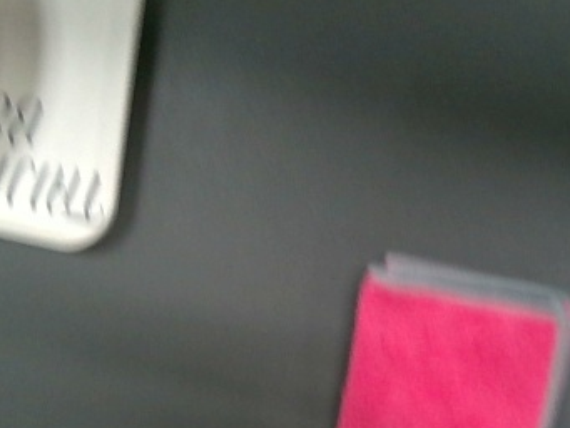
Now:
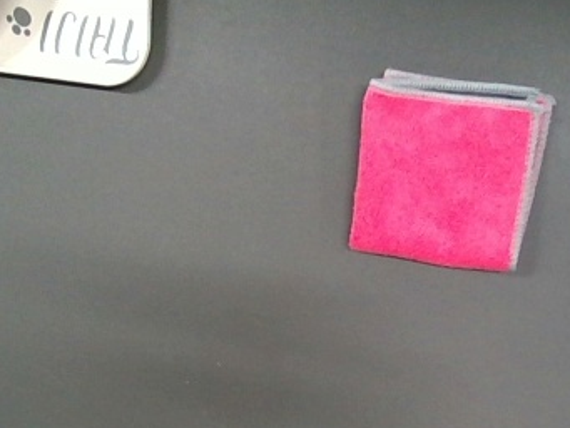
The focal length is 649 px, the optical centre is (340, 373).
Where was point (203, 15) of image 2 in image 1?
[180, 178]
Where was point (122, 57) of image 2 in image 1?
[84, 214]
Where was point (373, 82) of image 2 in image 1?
[373, 271]
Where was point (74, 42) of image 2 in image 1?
[30, 193]
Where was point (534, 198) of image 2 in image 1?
[554, 414]
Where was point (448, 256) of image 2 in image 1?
out of view
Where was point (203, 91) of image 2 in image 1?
[173, 259]
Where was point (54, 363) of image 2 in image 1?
out of view
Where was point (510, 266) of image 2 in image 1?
out of view
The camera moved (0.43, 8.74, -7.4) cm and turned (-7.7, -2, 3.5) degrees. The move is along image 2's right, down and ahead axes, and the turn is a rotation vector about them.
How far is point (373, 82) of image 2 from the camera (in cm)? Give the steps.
Same point in image 1: (373, 271)
Lens distortion: small
Corrected for the turn = (373, 271) rotated by (7.7, 2, -3.5) degrees = (388, 176)
Parallax in y = 176 − 82 = 94 px
Pixels from centre = 176 − 373 = -197 px
Depth = (focal length × move down − pixels from centre × move ahead) / parallax = (649 × 8.74 − (-197) × (-7.4)) / 94 = (5672.26 − 1457.8) / 94 = 4214.46 / 94 = 44.8 cm
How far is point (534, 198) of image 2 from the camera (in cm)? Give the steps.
Same point in image 1: (554, 414)
Lens distortion: small
Corrected for the turn = (554, 414) rotated by (7.7, 2, -3.5) degrees = (579, 313)
Parallax in y = 313 − 198 = 115 px
Pixels from centre = 313 − 373 = -60 px
Depth = (focal length × move down − pixels from centre × move ahead) / parallax = (649 × 8.74 − (-60) × (-7.4)) / 115 = (5672.26 − 444) / 115 = 5228.26 / 115 = 45.5 cm
